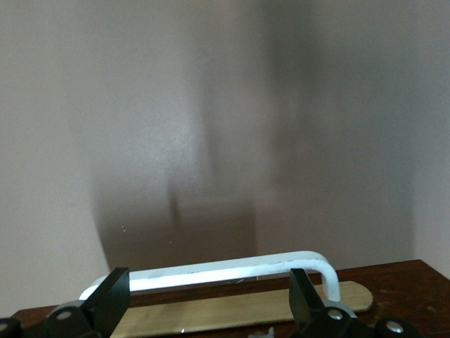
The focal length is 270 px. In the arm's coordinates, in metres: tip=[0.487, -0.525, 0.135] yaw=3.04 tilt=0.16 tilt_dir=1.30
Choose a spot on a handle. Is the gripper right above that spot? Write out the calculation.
Handle: pixel (211, 271)
Going straight down, the gripper lands at: (210, 273)
Gap right in the picture: about 0.001 m
Gap up in the picture: about 0.000 m
Picture right, in the arm's axes = (cos(yaw), sin(yaw)) = (cos(3.04), sin(3.04)) = (-0.995, 0.101)
Picture up, in the arm's axes = (-sin(yaw), cos(yaw)) = (-0.101, -0.995)
Move = gap right * picture right + gap up * picture up = 0.001 * (-0.995, 0.101) + 0.000 * (-0.101, -0.995) = (-0.001, 0.000) m
New position = tip + move = (0.487, -0.525) + (-0.001, 0.000) = (0.486, -0.525) m
Length of the move = sqrt((-0.001)^2 + 0.000^2) = 0.001 m
Lined up (within 0.02 m)? 0.001 < 0.02, so yes
